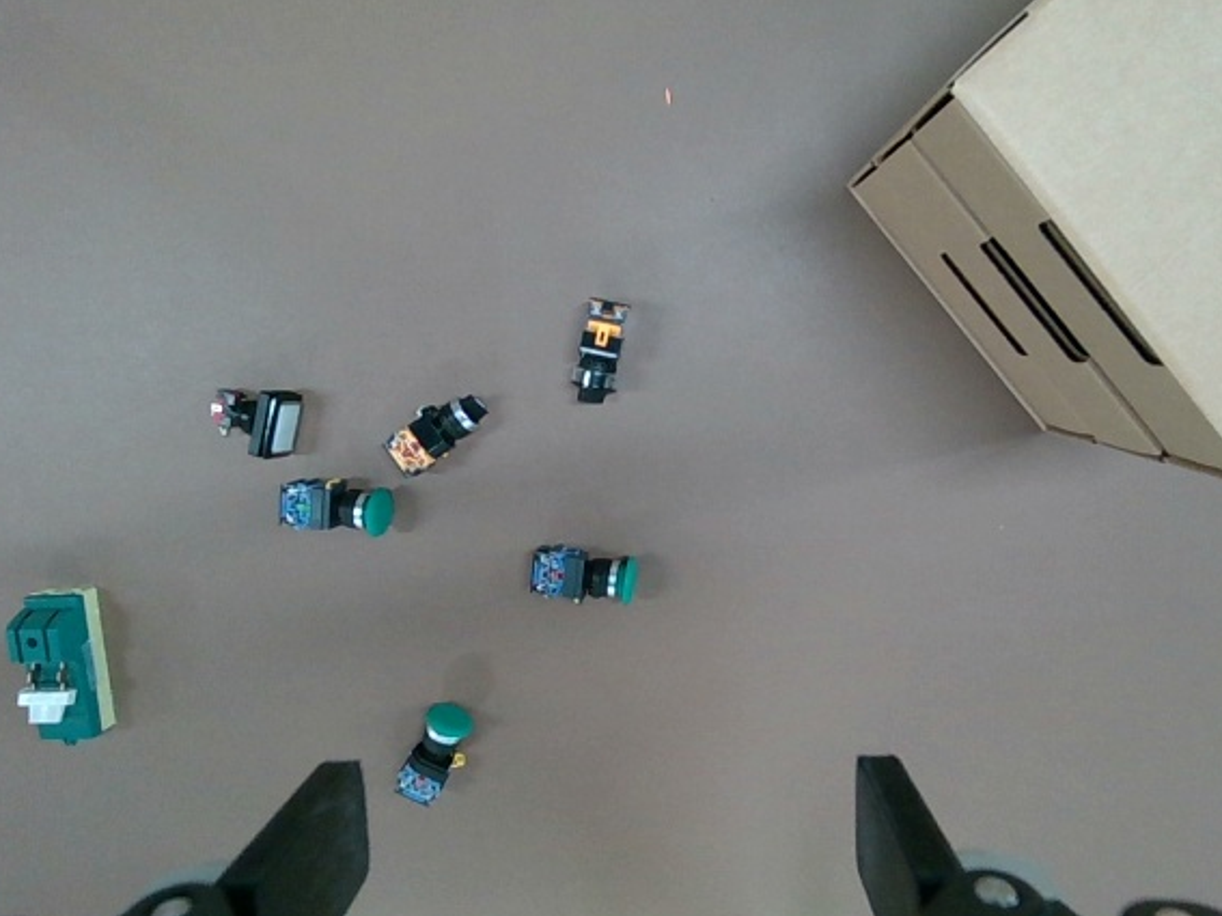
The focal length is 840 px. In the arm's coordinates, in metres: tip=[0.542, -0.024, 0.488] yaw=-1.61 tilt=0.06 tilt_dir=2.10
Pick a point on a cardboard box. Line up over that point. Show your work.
Cardboard box: pixel (1119, 197)
Going straight down, the gripper lands at: (676, 454)
Error right in the picture ≈ 0.206 m
Error up in the picture ≈ 0.147 m
Picture right, in the arm's axes = (cos(yaw), sin(yaw)) = (cos(-1.61), sin(-1.61)) = (-0.039, -0.999)
Picture up, in the arm's axes = (-sin(yaw), cos(yaw)) = (0.999, -0.039)
Move = error right × picture right + error up × picture up = 0.206 × (-0.039, -0.999) + 0.147 × (0.999, -0.039) = (0.139, -0.212) m
Target = tip + move = (0.542, -0.024) + (0.139, -0.212) = (0.681, -0.236) m
Distance to move = √(0.139² + (-0.212)²) = 0.254 m
Lined up before the move (within 0.02 m)? 0.254 ≥ 0.02, so no
